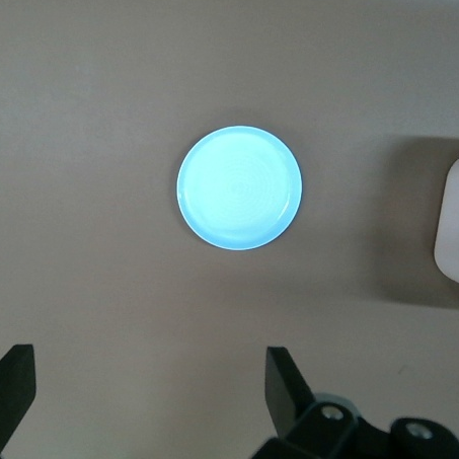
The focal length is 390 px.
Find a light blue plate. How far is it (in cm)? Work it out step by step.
Position in the image: (239, 177)
Edge pixels: (177, 187), (301, 187)
Size in the image = 301 - 177 = 124 px
Physical size ≈ 18.6 cm
Distance from the camera = focal length * physical size / size in the image = 390 * 18.6 / 124 = 58.5 cm
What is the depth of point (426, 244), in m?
0.604
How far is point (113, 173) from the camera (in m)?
0.617
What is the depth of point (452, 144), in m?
0.585
